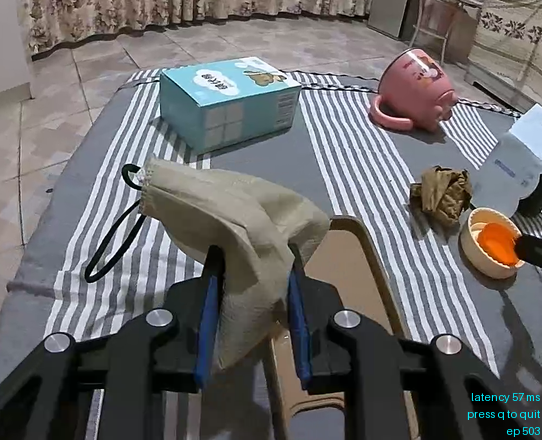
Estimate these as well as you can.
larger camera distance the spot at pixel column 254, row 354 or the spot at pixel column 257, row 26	spot at pixel column 257, row 26
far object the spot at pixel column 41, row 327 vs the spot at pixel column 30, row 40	spot at pixel column 30, row 40
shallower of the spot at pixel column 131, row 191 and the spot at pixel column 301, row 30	spot at pixel column 131, row 191
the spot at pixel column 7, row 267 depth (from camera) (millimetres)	656
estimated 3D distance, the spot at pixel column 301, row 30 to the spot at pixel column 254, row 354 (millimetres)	2446
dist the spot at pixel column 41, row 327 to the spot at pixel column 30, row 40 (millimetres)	2033
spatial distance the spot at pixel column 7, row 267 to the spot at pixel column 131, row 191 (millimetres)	729
